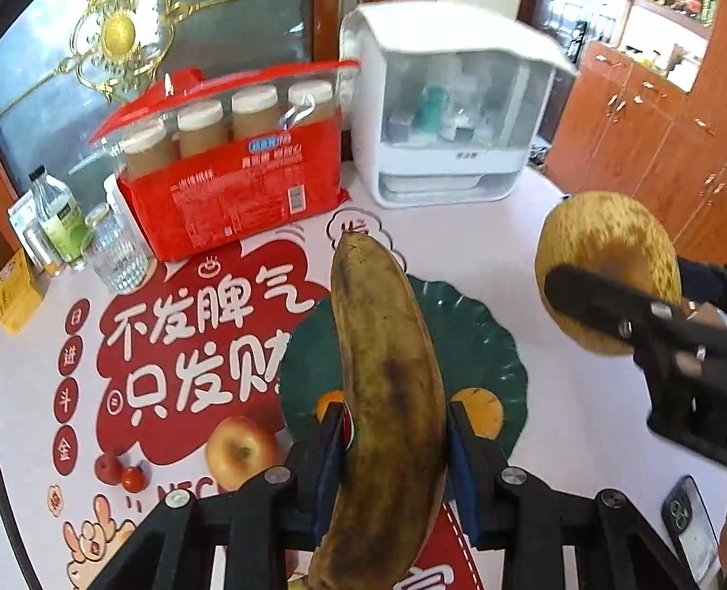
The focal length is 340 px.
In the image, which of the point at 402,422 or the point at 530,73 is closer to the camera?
the point at 402,422

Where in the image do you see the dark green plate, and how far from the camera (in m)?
(497, 340), 0.331 m

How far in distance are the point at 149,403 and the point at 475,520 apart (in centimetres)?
36.4

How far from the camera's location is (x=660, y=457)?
25.8 centimetres

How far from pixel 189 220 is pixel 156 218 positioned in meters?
0.04

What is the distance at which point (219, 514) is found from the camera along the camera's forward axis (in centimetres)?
6.7

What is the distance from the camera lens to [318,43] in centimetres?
41.6

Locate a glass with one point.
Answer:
(117,257)

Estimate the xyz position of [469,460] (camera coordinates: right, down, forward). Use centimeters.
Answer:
(2.8, 4.4, 8.0)

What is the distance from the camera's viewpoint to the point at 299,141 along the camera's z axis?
0.37 meters

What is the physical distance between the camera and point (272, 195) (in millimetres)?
414

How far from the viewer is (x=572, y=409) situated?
1.006 feet

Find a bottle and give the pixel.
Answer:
[60, 213]

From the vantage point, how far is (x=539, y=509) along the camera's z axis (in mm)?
57

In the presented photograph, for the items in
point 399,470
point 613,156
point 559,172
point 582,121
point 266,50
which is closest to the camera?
point 399,470

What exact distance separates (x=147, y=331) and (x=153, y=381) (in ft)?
0.24

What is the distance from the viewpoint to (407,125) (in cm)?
38.7

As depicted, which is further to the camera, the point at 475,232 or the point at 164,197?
the point at 475,232

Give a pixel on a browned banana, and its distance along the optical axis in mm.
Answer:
(387, 411), 94 mm

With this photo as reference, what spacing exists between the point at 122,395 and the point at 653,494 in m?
0.64

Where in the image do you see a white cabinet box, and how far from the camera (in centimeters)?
(442, 109), 38.4 centimeters

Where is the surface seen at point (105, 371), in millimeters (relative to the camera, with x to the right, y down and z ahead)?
(-326, 85, 323)

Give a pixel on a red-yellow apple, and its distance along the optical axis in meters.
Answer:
(241, 449), 0.235 meters
